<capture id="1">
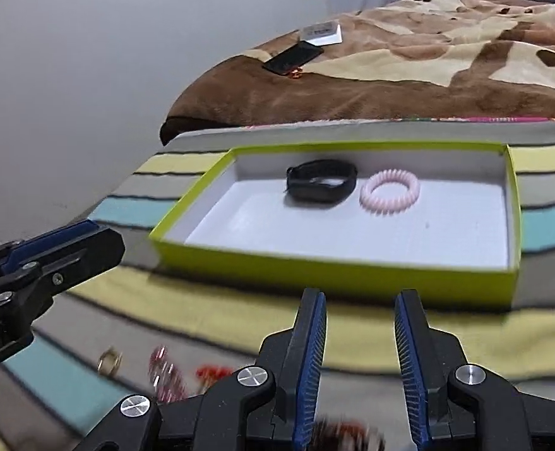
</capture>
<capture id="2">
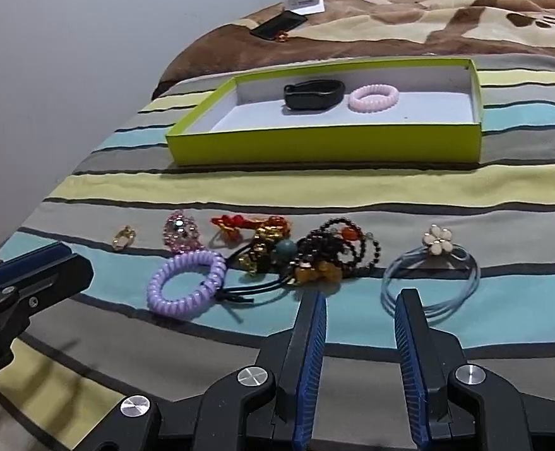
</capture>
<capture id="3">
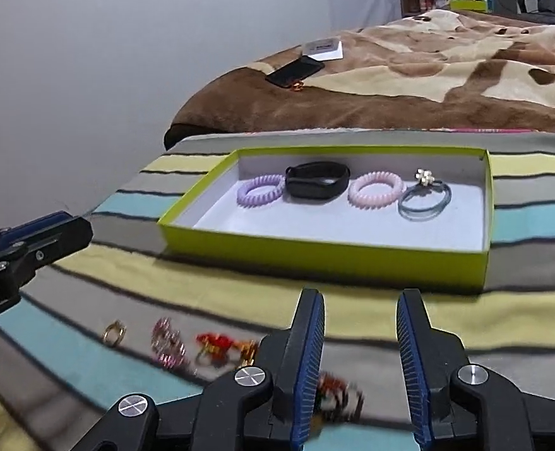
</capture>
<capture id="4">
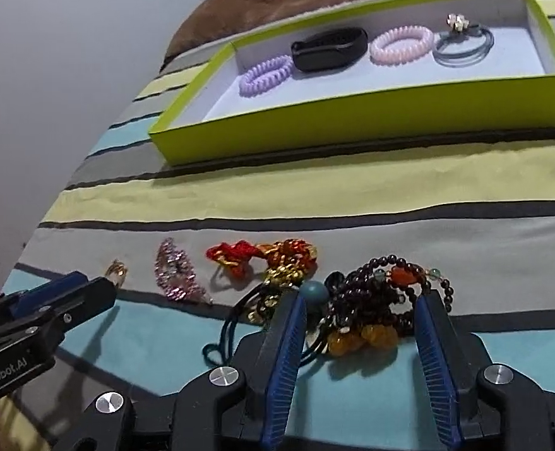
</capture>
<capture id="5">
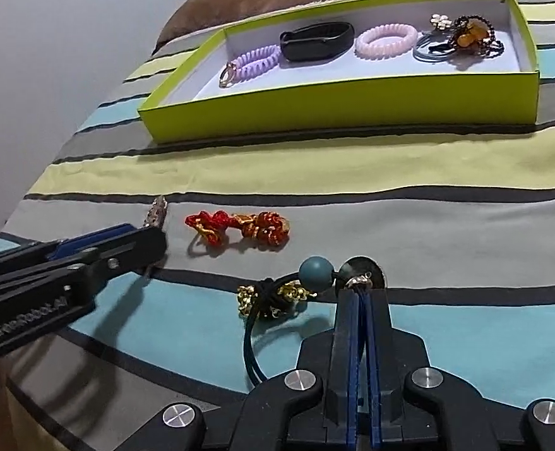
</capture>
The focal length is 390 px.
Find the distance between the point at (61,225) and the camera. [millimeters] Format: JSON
{"answer_mm": 285}

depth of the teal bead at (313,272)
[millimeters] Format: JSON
{"answer_mm": 135}

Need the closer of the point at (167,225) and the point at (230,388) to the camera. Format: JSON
{"answer": "point at (230,388)"}

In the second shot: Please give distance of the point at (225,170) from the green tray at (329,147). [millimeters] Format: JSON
{"answer_mm": 98}

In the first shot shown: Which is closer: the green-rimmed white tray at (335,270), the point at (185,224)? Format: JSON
{"answer": "green-rimmed white tray at (335,270)"}

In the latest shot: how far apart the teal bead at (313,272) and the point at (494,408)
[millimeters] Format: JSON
{"answer_mm": 80}

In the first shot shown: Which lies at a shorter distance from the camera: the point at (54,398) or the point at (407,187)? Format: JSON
{"answer": "point at (54,398)"}

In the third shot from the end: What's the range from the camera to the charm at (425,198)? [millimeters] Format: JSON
{"answer_mm": 329}

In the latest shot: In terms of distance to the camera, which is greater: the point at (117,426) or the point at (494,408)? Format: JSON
{"answer": "point at (117,426)"}

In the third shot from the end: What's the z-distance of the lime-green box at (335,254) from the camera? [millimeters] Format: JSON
{"answer_mm": 268}

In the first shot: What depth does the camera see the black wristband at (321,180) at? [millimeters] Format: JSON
{"answer_mm": 352}

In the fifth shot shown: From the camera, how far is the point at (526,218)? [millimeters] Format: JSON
{"answer_mm": 138}

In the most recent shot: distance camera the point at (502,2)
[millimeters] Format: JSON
{"answer_mm": 235}

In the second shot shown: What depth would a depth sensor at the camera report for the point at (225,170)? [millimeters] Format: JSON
{"answer_mm": 337}

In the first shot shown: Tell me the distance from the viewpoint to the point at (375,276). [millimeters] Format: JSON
{"answer_mm": 227}

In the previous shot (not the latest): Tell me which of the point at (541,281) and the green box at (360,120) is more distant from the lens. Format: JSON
{"answer": "green box at (360,120)"}

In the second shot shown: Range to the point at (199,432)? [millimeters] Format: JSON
{"answer_mm": 65}

